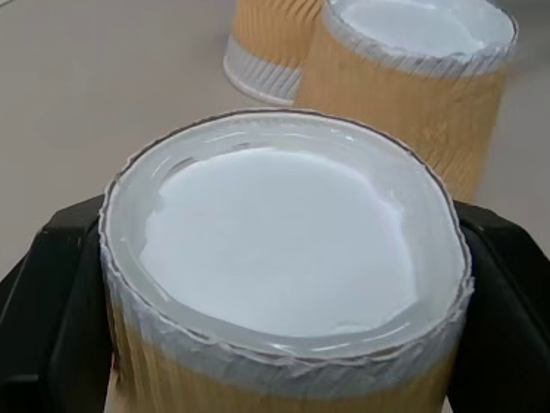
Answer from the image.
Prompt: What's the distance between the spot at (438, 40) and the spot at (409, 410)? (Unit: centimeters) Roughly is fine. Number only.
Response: 11

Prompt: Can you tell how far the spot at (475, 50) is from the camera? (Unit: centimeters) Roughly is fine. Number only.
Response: 15

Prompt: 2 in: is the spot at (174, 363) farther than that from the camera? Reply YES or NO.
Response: YES

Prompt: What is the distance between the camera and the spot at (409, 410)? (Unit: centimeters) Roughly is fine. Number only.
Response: 7

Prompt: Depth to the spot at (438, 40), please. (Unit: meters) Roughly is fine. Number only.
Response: 0.15

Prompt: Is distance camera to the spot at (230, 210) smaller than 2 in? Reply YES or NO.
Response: NO

